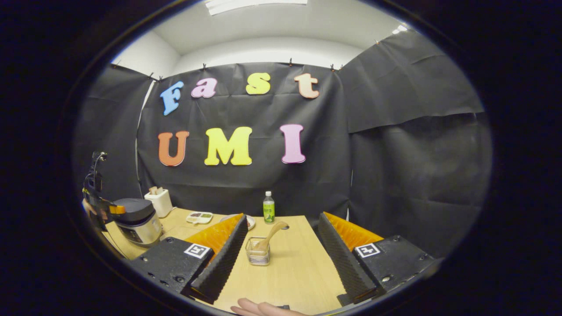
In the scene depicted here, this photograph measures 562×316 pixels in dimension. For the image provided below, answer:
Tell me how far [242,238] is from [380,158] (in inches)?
33.34

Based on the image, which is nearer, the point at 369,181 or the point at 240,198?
the point at 369,181

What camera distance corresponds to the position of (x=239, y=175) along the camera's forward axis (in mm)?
934

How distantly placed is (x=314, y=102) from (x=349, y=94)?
0.999 ft

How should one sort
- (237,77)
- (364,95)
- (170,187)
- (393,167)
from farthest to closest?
(237,77)
(170,187)
(364,95)
(393,167)

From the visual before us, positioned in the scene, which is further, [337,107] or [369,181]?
[337,107]

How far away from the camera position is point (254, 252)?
13.85 inches

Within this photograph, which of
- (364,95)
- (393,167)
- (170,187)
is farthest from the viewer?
(170,187)

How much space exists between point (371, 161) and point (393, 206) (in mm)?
350

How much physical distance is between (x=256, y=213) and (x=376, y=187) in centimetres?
82.7

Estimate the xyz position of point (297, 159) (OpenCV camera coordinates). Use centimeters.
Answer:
(10.9, -0.6, 95.0)

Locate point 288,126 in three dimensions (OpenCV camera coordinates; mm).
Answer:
(51, -272, 958)

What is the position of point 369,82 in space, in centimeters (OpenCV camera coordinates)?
(59.0, -59.0, 65.9)

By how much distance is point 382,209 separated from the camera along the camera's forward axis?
625 mm

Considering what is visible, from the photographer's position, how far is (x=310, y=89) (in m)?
0.979

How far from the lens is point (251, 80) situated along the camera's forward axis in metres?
0.943

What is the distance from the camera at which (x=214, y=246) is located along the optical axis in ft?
0.252

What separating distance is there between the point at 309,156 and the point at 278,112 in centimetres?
42.1

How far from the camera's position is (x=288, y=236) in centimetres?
56.1

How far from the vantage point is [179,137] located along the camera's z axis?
0.871 m

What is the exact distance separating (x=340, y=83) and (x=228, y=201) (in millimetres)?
1399

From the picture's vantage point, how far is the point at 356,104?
840mm
